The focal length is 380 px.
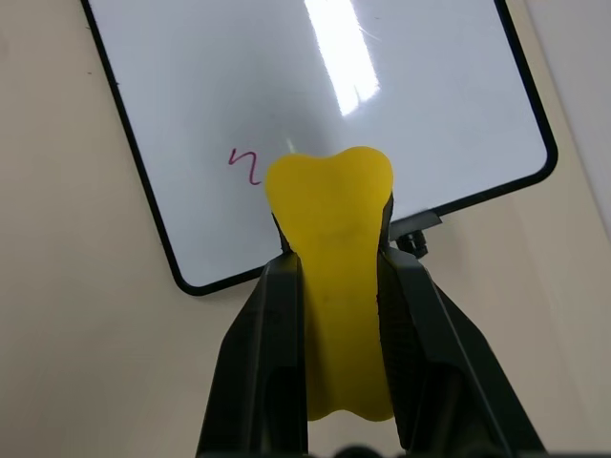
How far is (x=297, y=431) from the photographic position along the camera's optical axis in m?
0.07

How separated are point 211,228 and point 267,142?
5.4 centimetres

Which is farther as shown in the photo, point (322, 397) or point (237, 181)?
point (237, 181)

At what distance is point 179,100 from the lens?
0.20 meters

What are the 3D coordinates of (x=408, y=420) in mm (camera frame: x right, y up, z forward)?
(20, -35, 68)

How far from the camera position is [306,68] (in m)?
0.19

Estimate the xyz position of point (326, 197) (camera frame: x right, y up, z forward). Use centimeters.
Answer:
(0.6, 0.8, 9.3)

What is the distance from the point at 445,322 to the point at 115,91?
20.4cm

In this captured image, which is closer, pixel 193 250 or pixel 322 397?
pixel 322 397

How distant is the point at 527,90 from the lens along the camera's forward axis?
163 mm

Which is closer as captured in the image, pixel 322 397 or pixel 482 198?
pixel 322 397

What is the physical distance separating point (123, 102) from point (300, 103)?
0.10m

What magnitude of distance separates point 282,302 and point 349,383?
0.092ft

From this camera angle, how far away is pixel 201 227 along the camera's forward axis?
20.2 centimetres

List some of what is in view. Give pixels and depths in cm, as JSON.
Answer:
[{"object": "eraser", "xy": [334, 287], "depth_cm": 8.7}, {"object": "squiggle", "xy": [255, 167], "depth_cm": 19.6}]

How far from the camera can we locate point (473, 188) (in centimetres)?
17.0

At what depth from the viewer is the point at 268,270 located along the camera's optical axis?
8.0 cm

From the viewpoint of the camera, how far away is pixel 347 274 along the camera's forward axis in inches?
3.44
